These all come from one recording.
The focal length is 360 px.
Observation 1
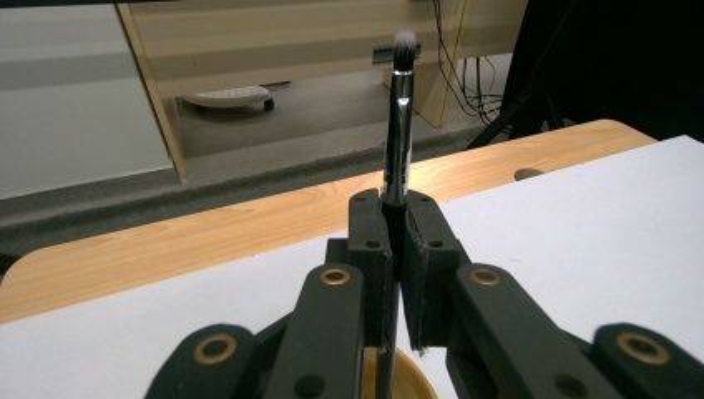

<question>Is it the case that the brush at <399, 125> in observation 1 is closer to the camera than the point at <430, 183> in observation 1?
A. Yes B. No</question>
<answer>A</answer>
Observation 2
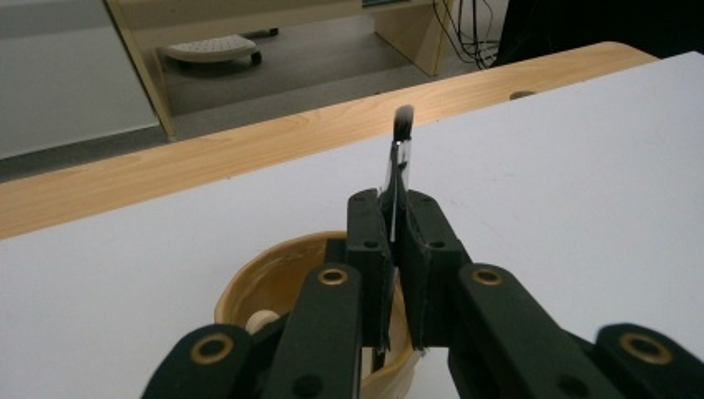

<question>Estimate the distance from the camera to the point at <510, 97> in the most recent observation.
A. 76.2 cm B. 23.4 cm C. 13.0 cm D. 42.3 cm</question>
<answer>D</answer>
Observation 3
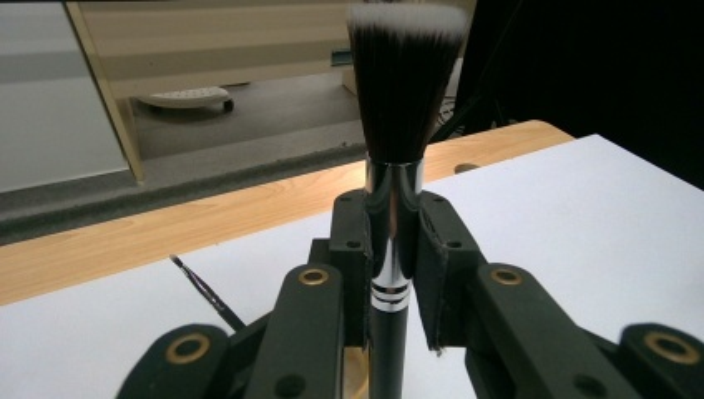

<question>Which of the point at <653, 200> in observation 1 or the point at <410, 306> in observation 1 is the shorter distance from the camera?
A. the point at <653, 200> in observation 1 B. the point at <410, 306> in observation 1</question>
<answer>B</answer>
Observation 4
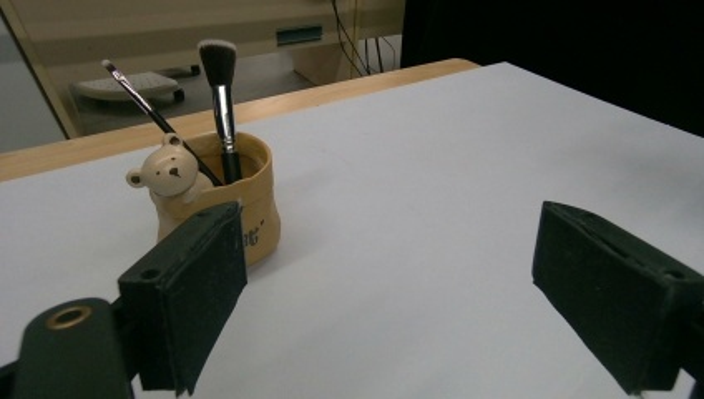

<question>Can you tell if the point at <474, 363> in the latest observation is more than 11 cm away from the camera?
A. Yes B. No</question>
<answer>A</answer>
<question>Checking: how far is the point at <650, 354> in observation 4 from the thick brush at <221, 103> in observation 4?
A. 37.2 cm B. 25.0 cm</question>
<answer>B</answer>
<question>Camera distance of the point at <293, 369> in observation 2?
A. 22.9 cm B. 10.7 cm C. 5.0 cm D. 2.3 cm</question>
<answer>C</answer>
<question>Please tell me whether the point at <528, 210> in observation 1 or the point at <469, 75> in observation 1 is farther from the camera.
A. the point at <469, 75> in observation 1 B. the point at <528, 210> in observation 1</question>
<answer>A</answer>
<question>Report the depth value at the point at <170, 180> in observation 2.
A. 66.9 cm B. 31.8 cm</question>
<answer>B</answer>
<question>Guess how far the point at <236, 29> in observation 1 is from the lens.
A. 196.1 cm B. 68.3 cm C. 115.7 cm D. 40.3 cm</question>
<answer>C</answer>
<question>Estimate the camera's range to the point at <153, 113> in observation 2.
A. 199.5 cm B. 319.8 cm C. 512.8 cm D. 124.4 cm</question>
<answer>D</answer>
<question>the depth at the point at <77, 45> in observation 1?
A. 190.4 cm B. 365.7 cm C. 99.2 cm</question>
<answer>C</answer>
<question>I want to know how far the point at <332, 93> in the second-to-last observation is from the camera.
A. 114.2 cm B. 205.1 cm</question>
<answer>B</answer>
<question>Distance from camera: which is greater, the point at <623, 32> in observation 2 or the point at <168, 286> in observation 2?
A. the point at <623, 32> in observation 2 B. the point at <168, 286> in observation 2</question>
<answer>A</answer>
